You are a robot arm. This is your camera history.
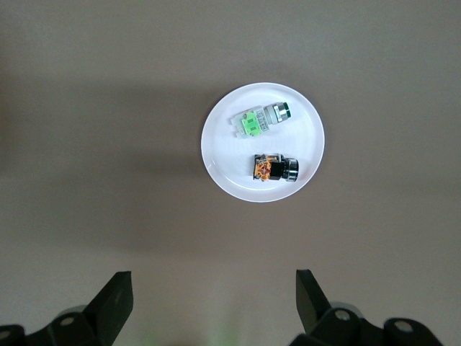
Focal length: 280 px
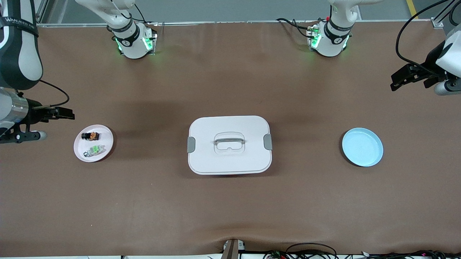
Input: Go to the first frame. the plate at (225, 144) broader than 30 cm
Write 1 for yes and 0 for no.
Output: 0
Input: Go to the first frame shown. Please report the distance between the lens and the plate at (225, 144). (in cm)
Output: around 43.1 cm
